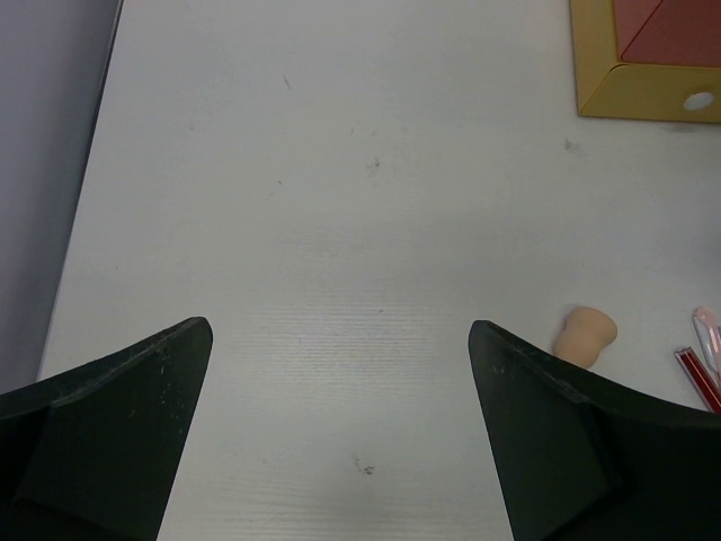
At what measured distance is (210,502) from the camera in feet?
1.128

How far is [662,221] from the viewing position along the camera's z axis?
0.403m

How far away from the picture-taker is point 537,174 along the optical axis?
0.418m

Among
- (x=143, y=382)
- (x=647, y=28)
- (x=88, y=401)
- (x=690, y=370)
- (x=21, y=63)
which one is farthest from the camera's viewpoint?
(x=21, y=63)

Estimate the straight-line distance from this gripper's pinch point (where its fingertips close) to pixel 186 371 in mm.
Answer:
50

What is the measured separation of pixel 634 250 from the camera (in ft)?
1.296

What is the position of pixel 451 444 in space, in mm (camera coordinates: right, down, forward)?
(77, 134, 353)

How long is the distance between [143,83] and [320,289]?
0.292m

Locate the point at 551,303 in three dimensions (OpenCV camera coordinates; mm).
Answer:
(171, 22, 383)

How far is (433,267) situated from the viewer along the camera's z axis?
1.292 ft

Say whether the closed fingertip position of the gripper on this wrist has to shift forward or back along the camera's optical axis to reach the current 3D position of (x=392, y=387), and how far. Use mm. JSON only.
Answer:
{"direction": "forward", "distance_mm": 217}

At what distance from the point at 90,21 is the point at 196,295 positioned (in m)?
0.371

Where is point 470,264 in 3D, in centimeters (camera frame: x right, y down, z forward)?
(10.3, -1.2, 39.4)

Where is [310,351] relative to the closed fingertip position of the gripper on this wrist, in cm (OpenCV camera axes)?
(-3.3, 4.5, 22.6)

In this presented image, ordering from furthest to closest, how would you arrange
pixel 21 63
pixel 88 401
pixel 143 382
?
1. pixel 21 63
2. pixel 143 382
3. pixel 88 401

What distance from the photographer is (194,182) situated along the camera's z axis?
0.422 metres

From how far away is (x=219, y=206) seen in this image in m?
0.414

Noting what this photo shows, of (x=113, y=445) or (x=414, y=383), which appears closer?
(x=113, y=445)

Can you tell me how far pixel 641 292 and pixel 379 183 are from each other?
0.834ft

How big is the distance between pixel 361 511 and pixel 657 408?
31.5 cm

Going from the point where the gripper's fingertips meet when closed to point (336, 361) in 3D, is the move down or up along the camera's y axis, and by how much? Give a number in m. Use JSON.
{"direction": "down", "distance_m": 0.053}

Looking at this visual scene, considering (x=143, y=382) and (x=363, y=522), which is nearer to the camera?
(x=143, y=382)

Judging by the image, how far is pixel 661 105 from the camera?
40.9 centimetres

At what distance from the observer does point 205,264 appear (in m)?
0.398

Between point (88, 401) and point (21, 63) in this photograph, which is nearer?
point (88, 401)

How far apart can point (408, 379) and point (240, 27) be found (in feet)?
1.338

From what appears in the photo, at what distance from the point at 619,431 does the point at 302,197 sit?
373mm
